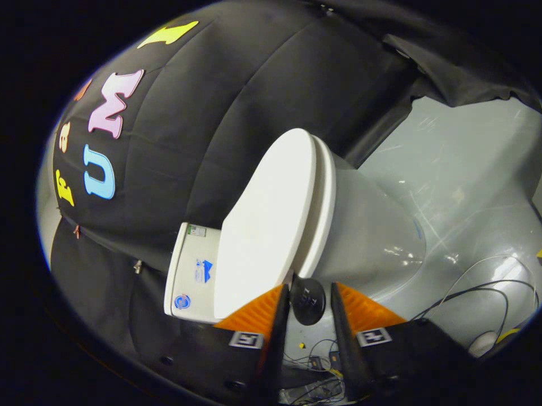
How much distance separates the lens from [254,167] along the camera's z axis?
0.766m

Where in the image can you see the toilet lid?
[267, 225]

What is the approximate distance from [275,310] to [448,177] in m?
0.757

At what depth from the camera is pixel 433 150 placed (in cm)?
51.4

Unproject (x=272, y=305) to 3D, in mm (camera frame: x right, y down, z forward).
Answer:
(-3, 80, 107)

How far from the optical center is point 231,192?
825mm

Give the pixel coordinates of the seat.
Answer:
(320, 214)

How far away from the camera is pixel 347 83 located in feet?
1.794

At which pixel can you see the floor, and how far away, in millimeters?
(451, 146), 433 millimeters

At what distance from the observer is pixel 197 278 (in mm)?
460

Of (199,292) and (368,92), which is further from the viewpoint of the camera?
(368,92)

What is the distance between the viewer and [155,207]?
0.785 metres

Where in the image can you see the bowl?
(372, 237)

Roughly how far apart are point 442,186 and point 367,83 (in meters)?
0.607

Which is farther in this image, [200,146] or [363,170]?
[363,170]

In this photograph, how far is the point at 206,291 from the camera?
439mm

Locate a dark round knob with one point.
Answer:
[307,301]

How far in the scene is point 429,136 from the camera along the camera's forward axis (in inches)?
21.60

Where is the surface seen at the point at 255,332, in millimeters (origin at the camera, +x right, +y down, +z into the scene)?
(-13, 77, 72)

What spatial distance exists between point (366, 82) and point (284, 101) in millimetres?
400

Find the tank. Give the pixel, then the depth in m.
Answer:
(194, 273), 0.466 m

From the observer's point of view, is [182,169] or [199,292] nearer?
[199,292]

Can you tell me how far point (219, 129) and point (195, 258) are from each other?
0.525 m
